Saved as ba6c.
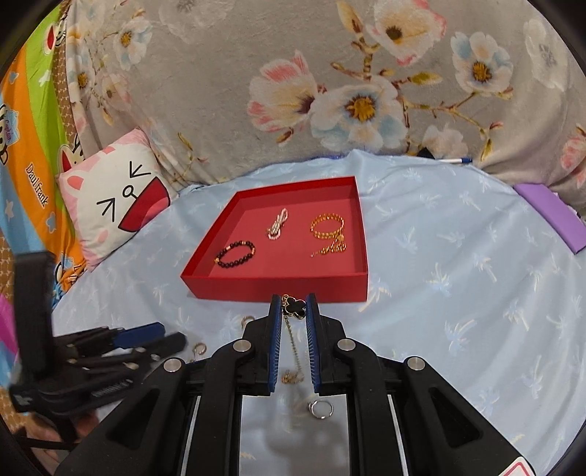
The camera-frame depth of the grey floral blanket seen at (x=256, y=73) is 15.2 inches.
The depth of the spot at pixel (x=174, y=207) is 21.9 inches.
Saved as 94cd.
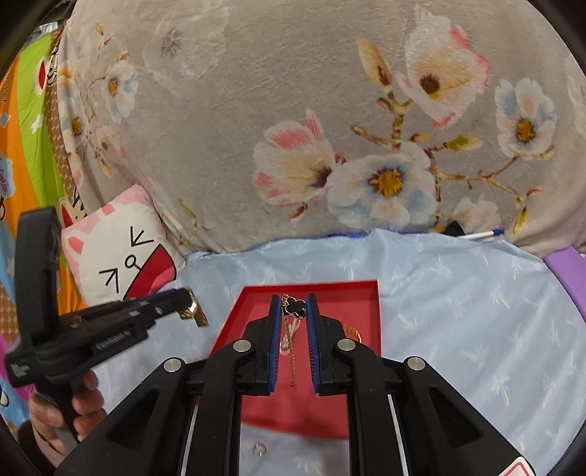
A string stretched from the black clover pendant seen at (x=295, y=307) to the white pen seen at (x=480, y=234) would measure 18.9 inches.
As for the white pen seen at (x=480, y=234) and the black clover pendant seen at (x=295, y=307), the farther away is the white pen.
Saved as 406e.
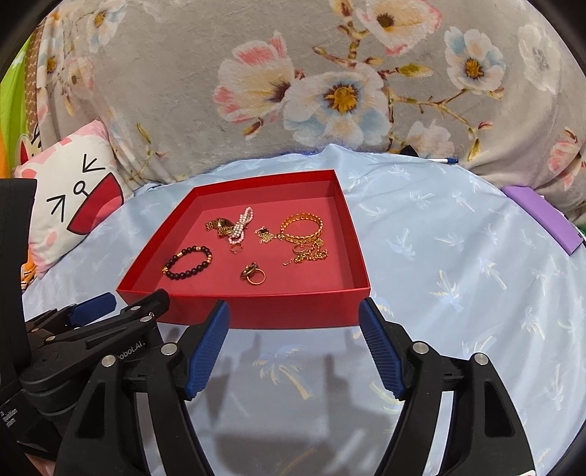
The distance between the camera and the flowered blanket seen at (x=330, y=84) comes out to 13.9 inches.
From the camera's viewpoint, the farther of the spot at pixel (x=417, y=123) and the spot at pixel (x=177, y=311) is the spot at pixel (x=417, y=123).
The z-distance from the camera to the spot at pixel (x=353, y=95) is 14.4 inches.
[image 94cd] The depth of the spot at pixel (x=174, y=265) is 23.1 inches.
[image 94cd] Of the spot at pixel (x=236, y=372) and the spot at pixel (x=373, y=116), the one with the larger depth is the spot at pixel (x=373, y=116).
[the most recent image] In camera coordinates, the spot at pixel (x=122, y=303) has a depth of 8.9 inches.
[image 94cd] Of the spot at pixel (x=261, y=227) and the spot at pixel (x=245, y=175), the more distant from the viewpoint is the spot at pixel (x=261, y=227).
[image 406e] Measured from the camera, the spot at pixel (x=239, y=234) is 11.9 inches away.
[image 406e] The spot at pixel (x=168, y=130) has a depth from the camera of 17.1 inches.
